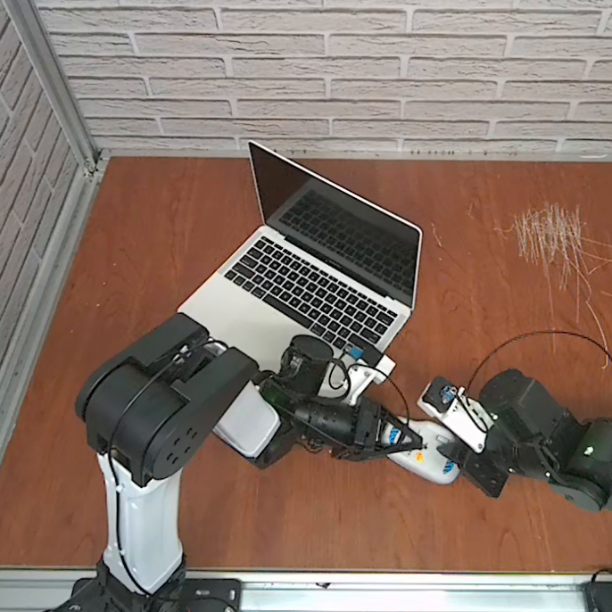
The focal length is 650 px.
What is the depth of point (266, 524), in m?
0.824
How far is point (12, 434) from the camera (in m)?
0.904
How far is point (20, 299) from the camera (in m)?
1.051
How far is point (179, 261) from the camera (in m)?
1.079
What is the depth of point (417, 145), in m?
1.259
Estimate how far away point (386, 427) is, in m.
0.860
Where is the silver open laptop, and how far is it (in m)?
(327, 261), 1.067 m
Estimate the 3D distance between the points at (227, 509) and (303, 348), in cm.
24.1
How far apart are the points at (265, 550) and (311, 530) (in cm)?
6.1
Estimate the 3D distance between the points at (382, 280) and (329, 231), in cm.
13.4
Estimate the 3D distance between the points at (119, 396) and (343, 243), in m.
0.603
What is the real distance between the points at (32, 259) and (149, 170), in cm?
25.7
